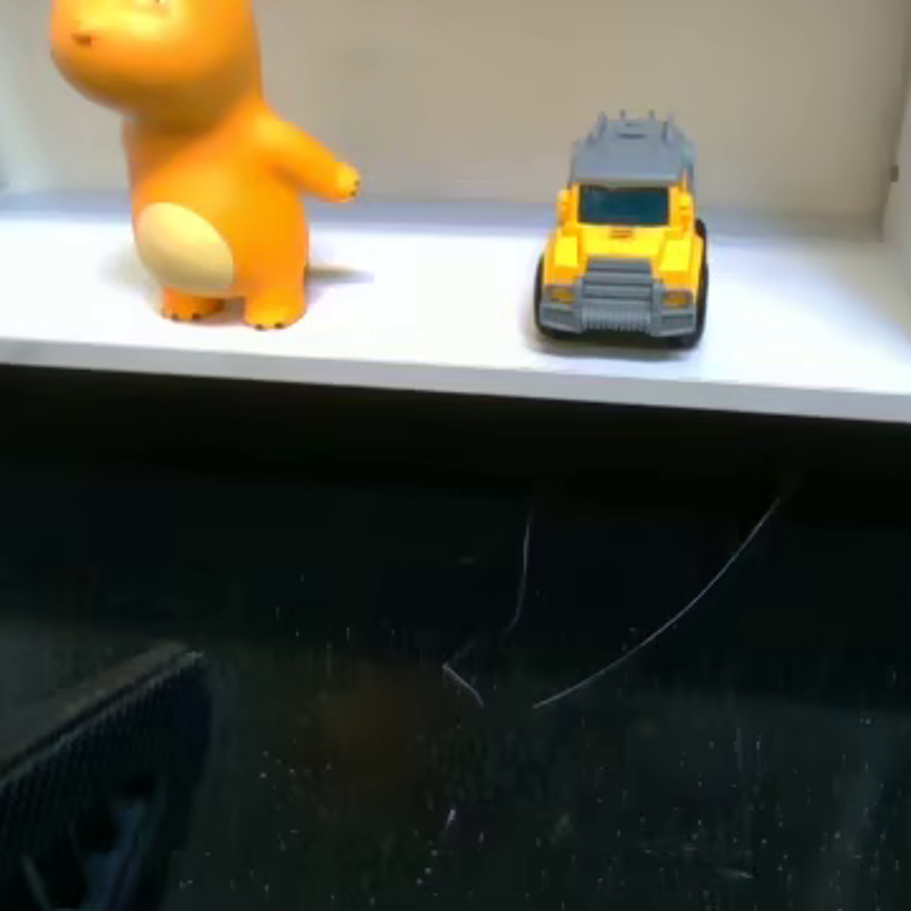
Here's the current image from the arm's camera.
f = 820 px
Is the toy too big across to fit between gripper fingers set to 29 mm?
Yes

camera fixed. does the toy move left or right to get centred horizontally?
left

